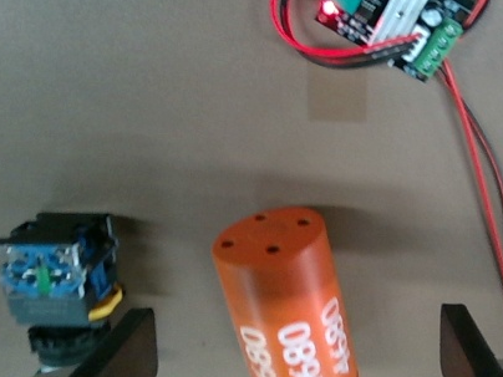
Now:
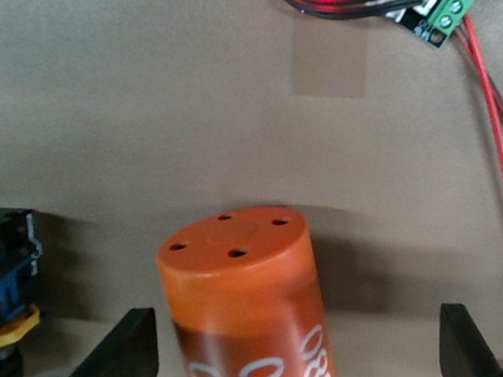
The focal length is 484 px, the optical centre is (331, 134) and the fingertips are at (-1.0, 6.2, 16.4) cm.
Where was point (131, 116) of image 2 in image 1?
[182, 141]
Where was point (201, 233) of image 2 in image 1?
[243, 231]
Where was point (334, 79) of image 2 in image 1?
[341, 108]
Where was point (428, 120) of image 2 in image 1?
[418, 136]
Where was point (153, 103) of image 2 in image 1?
[199, 131]
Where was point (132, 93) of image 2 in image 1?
[182, 124]
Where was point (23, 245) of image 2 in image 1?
[106, 241]
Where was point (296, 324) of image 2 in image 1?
[318, 300]
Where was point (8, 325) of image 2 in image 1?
[101, 301]
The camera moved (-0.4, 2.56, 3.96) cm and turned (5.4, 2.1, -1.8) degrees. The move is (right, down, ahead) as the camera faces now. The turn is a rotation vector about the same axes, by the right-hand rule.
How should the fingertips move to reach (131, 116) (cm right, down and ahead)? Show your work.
In image 1: (182, 141)
Lens distortion: small
Corrected for the turn = (182, 141) rotated by (-5.4, -2.1, 1.8) degrees = (161, 182)
Parallax in y = 182 - 116 = 66 px
Pixels from centre = 182 - 134 = 48 px
Depth = (focal length · move down - pixels from centre · move ahead) / parallax = (484 · 2.56 - 48 · 3.96) / 66 = (1239.04 - 190.08) / 66 = 1048.96 / 66 = 15.9 cm
Right of the camera = (x - centre x) · depth / focal length = (131 - 331) · 15.9 / 484 = -6.6 cm
Down from the camera = (y - centre y) · depth / focal length = (116 - 134) · 15.9 / 484 = -0.6 cm
From the fingertips = (right, down, depth) - fingertips = (-6.6, -0.6, 15.9) - (-1.0, 6.2, 16.4) = (-5.6, -6.8, -0.5) cm
Between the fingers? no
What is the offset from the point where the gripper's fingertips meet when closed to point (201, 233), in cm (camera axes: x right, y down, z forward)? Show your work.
In image 1: (243, 231)
Lens distortion: small
Corrected for the turn = (243, 231) rotated by (-5.4, -2.1, 1.8) degrees = (218, 277)
Parallax in y = 277 - 233 = 44 px
Pixels from centre = 277 - 134 = 143 px
Depth = (focal length · move down - pixels from centre · move ahead) / parallax = (484 · 2.56 - 143 · 3.96) / 44 = (1239.04 - 566.28) / 44 = 672.76 / 44 = 15.3 cm
Right of the camera = (x - centre x) · depth / focal length = (201 - 331) · 15.3 / 484 = -4.1 cm
Down from the camera = (y - centre y) · depth / focal length = (233 - 134) · 15.3 / 484 = 3.1 cm
From the fingertips = (right, down, depth) - fingertips = (-4.1, 3.1, 15.3) - (-1.0, 6.2, 16.4) = (-3.1, -3.1, -1.1) cm
Between the fingers? no
